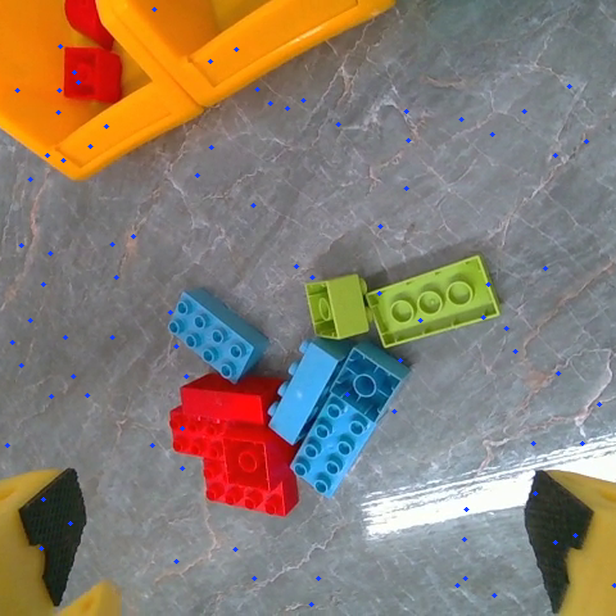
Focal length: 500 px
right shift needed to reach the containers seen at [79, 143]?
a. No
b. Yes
a. No
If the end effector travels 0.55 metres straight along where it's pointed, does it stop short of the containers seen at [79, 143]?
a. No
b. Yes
a. No
